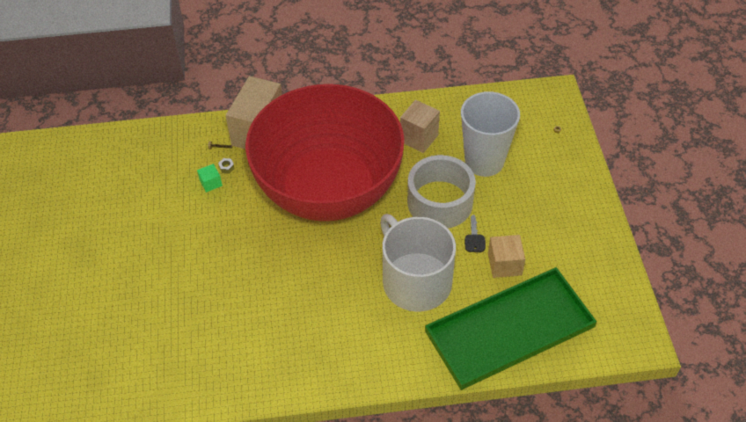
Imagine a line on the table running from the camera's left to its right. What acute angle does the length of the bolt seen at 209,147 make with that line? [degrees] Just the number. 5
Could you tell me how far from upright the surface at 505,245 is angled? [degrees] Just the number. 90
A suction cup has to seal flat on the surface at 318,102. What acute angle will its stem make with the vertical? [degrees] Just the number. 76
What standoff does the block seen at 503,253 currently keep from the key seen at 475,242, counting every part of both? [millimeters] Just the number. 6
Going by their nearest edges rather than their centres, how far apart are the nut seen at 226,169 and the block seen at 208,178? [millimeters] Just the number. 8
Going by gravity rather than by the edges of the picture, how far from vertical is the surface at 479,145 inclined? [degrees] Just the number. 7
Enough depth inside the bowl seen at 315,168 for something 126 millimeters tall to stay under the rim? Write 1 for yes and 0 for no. 0
